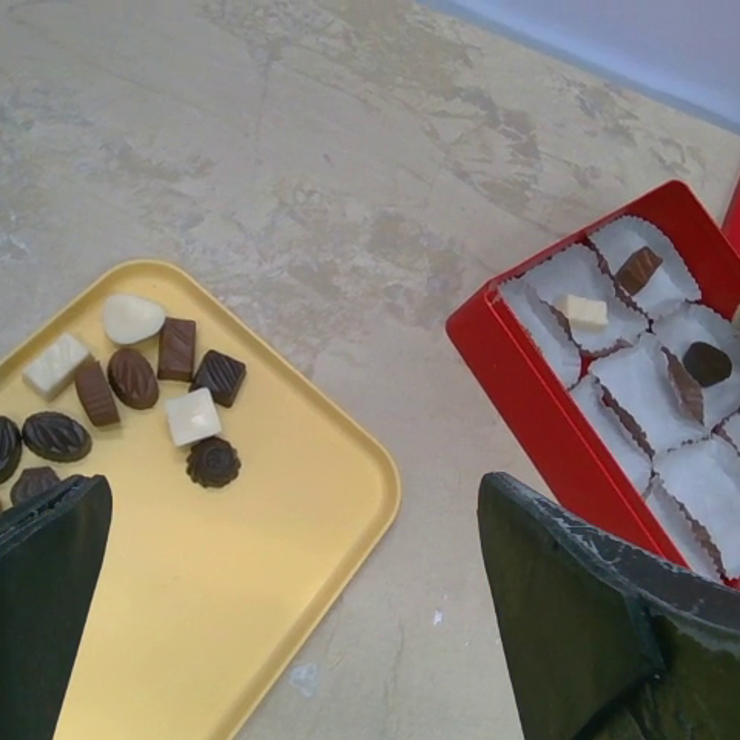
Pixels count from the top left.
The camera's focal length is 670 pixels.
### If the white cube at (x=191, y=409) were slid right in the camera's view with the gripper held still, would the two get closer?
yes

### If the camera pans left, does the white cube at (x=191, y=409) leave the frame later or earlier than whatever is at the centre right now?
later

